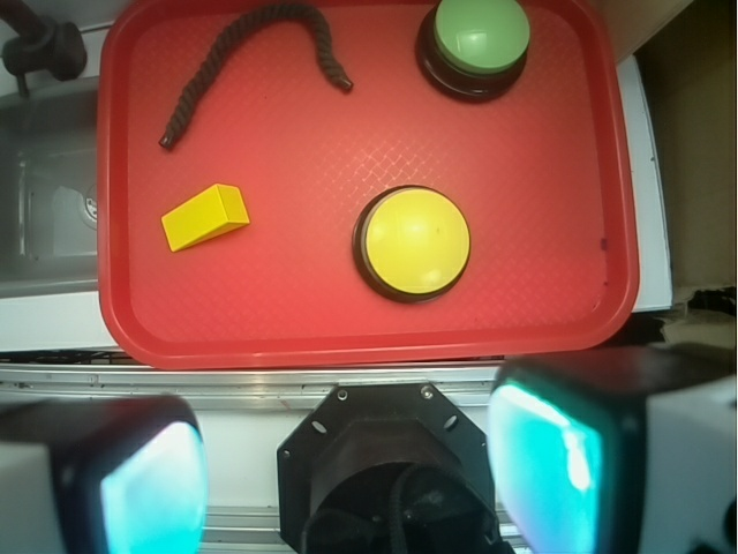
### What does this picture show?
A red tray seen from above holds a dark piece of rope, a yellow wedge-shaped block, and a yellow and a green dome button, with the gripper's glowing fingers at the bottom and part of a grey sink at the left.

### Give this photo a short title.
Tray with rope, block and buttons

### what depth is the surface at (72, 204) at
I need it in centimeters. No need to be exact. Tell me briefly.
Close to 32 cm.

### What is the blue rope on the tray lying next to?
The rope is dark brown or grey, not blue; it lies above the yellow block.

### How far does the camera sit from the yellow button at pixel (413, 242)? I need it in centimeters. No need to be exact. Tell me briefly.
27 cm.

### What distance separates the pale green dome button at pixel (476, 36) from the camera? I need it in centimeters. No need to be exact. Tell me briefly.
It's about 28 cm away.

